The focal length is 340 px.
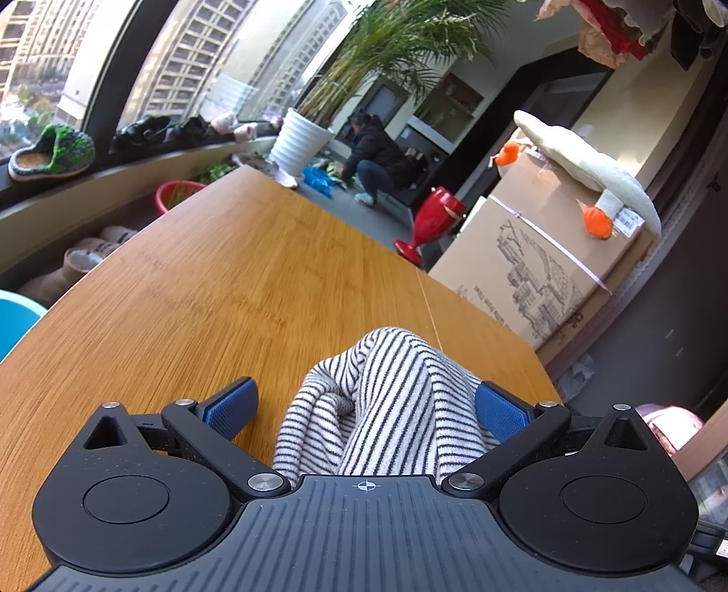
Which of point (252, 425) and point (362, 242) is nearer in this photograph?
point (252, 425)

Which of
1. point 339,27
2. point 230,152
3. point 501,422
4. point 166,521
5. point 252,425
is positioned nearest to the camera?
point 166,521

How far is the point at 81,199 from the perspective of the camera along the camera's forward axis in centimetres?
60.6

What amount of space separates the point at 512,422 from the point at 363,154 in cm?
276.5

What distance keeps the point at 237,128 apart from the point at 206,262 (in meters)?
1.612

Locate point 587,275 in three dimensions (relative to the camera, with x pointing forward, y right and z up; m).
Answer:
(0.699, 0.538, 0.062)

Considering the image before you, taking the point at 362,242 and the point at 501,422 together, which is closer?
the point at 501,422

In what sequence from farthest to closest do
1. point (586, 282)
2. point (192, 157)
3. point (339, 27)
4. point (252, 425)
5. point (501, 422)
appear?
point (339, 27) → point (192, 157) → point (586, 282) → point (252, 425) → point (501, 422)

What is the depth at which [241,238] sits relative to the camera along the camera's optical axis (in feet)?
0.838

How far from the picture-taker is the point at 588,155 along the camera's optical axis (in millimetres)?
653

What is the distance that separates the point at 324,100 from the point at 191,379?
199.3 cm

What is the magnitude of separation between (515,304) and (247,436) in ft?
2.791

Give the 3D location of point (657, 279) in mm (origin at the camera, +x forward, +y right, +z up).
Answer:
(1448, 1714, 123)

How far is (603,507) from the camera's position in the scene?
0.144ft

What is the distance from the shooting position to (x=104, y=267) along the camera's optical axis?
0.146m

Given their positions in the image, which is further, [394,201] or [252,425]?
[394,201]

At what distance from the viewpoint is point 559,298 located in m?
0.750

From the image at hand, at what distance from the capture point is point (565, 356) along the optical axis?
1.291 meters

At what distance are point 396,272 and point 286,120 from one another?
5.783ft

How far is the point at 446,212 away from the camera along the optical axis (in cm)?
200.4

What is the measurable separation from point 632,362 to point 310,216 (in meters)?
2.293

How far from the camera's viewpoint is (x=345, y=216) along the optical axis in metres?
2.204

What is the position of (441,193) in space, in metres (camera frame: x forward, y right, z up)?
(2.059, 0.485, 0.683)
